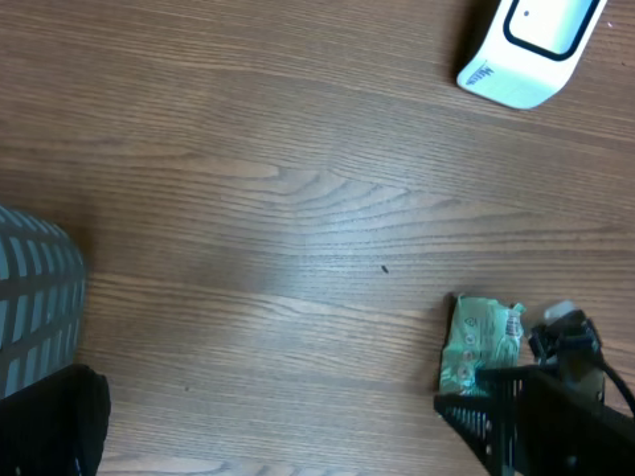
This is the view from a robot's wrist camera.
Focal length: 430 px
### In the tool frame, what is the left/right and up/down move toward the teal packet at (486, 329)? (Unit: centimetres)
16.7 centimeters right and 18.1 centimeters down.

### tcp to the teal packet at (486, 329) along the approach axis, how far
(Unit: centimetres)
25.4 centimeters.

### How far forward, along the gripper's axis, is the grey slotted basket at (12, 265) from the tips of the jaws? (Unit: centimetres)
12.1 centimeters.

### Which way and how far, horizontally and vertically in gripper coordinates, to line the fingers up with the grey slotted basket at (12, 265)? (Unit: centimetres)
15.3 centimeters left and 3.7 centimeters down.

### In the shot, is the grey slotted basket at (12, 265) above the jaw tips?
Yes.

